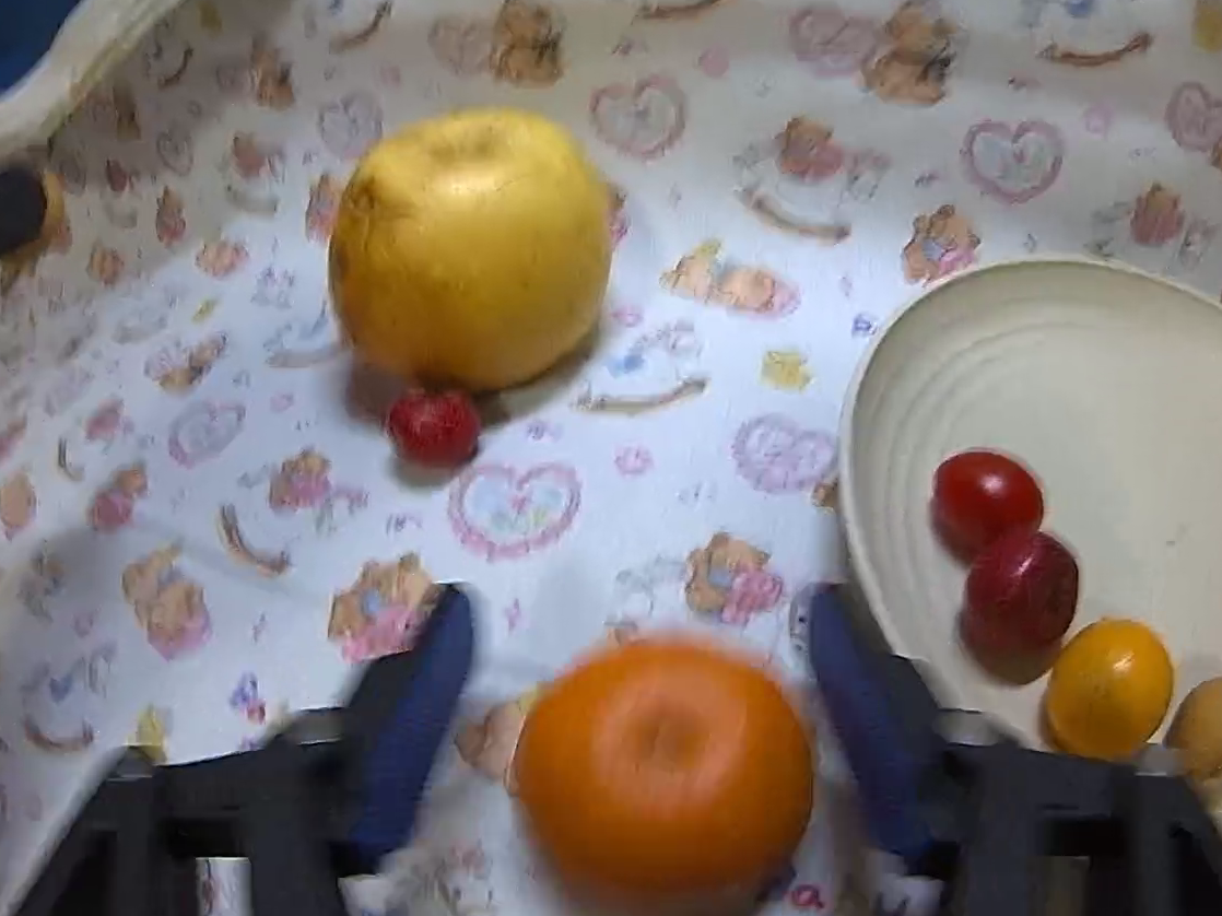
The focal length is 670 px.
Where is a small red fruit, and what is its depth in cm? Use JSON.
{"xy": [435, 425], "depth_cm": 17.6}
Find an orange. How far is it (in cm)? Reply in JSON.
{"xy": [665, 767], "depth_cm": 8.6}
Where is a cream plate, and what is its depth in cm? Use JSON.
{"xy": [1146, 363], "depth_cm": 17.7}
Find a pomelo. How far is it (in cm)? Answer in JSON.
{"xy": [473, 248], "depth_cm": 16.5}
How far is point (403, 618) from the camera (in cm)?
15.4
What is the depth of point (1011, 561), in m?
0.118
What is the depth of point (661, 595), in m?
0.153
